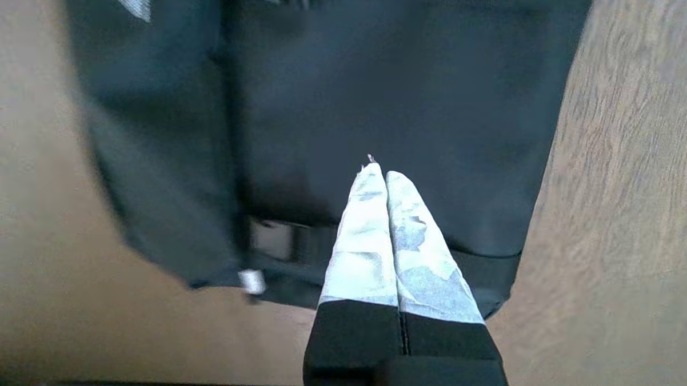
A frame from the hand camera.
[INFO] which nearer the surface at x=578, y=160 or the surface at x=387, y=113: The surface at x=387, y=113.
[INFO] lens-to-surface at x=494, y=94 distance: 28.2 centimeters.
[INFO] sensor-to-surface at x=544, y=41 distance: 26.7 centimeters.
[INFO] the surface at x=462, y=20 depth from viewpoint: 26.5 centimeters.
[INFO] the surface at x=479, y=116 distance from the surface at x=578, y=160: 14.2 centimeters.
